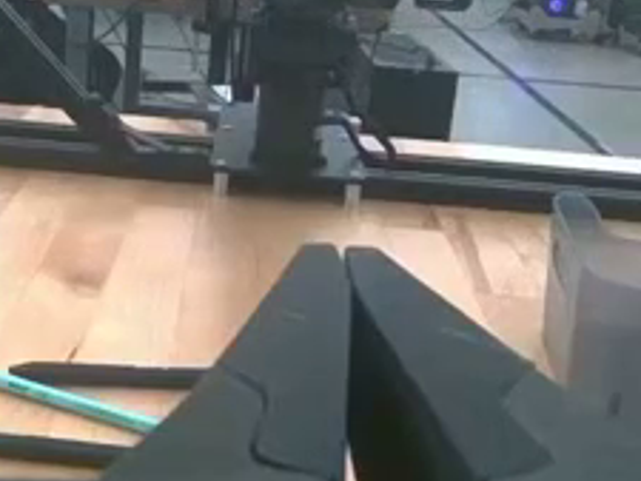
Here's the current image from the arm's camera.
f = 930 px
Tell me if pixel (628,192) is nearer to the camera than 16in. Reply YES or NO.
NO
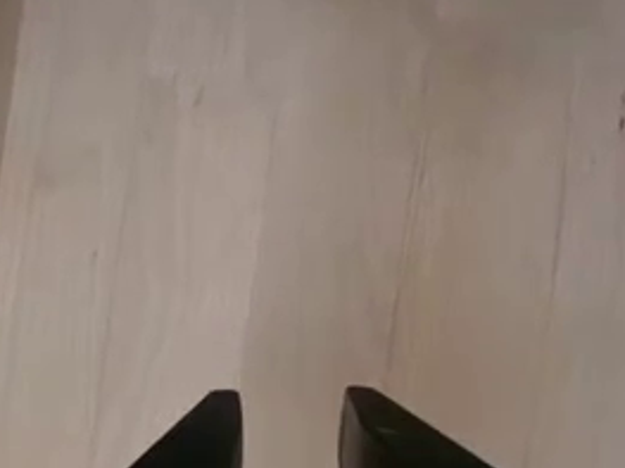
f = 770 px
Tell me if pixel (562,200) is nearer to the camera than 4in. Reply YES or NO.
NO
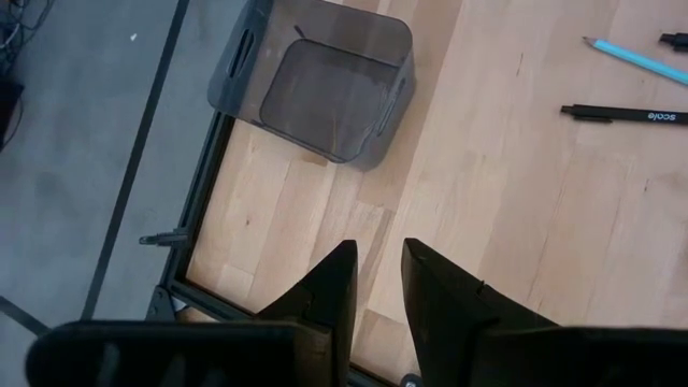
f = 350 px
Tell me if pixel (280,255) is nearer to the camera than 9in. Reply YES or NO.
NO
